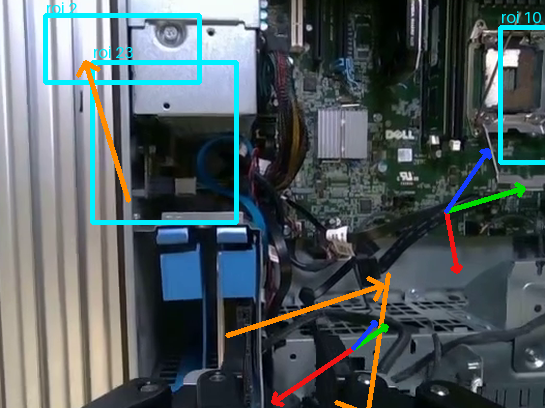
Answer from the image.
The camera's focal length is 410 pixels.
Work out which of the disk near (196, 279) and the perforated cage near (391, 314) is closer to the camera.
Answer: The disk
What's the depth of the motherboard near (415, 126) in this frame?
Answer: 14.7 inches
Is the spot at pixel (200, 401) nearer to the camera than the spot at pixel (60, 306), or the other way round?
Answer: The spot at pixel (200, 401)
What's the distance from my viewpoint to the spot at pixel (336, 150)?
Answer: 14.2 inches
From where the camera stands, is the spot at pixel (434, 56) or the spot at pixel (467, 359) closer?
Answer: The spot at pixel (467, 359)
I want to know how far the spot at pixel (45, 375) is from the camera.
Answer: 14.1 inches
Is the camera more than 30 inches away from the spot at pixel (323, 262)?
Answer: No
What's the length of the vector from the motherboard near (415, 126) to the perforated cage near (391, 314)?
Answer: 6.5 inches
